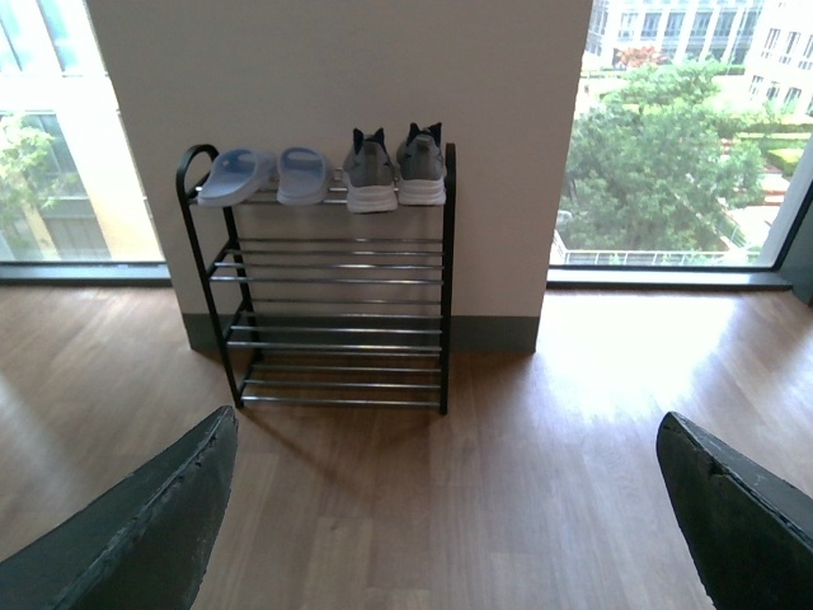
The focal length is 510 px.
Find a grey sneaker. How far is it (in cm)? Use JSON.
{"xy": [369, 168], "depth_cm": 89.2}
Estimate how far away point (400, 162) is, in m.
0.927
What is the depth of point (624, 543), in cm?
87.2
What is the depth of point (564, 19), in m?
0.899
